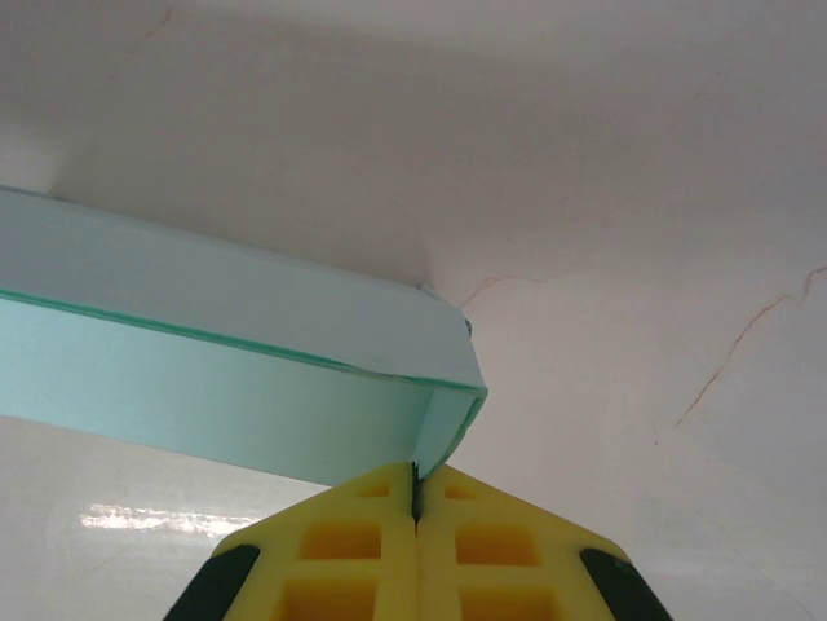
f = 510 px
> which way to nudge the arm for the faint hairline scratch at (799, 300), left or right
right
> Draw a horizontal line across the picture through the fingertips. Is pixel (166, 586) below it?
yes
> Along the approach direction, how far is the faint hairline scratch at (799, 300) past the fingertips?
129 millimeters
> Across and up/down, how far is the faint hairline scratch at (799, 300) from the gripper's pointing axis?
165 millimeters right, 22 millimeters down
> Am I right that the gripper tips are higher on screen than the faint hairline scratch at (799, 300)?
no
